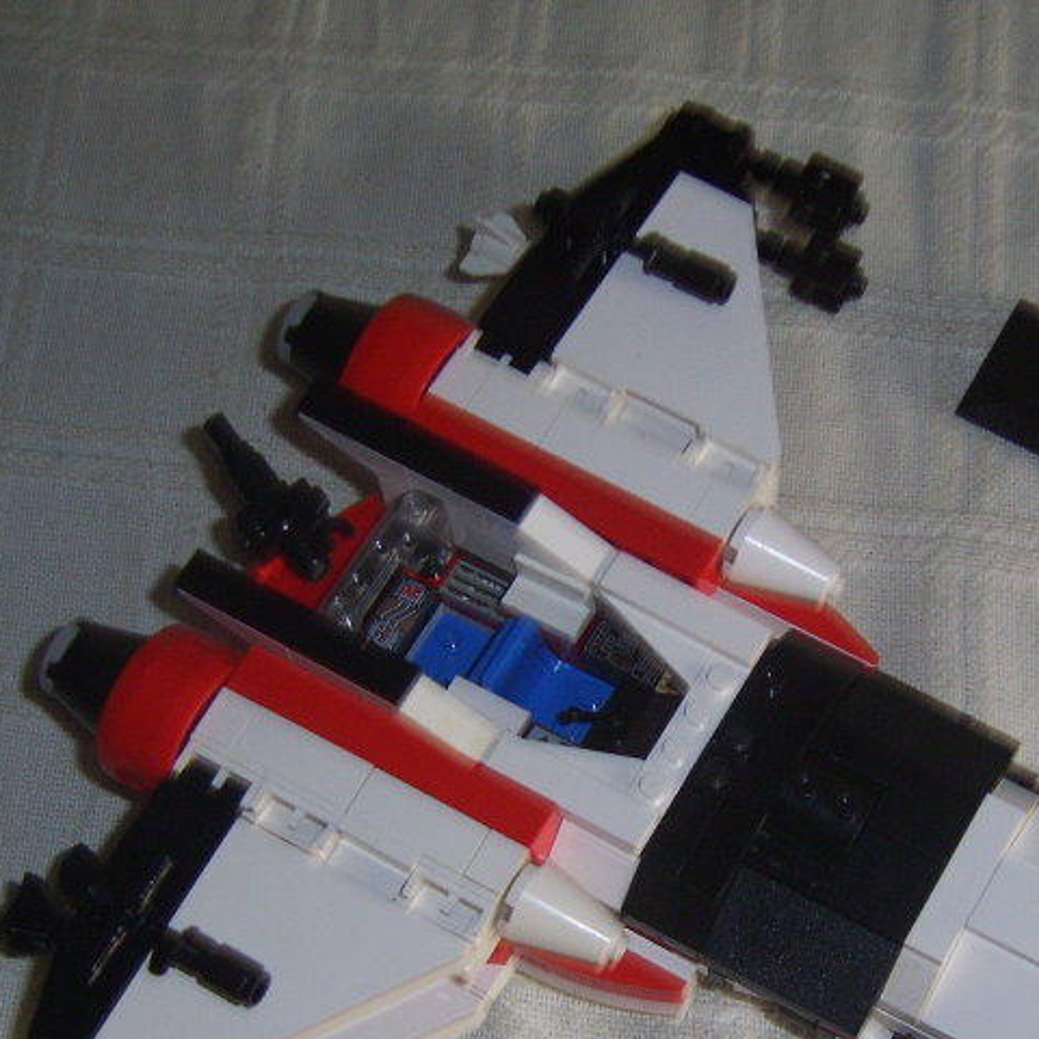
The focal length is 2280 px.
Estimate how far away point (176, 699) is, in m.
0.412
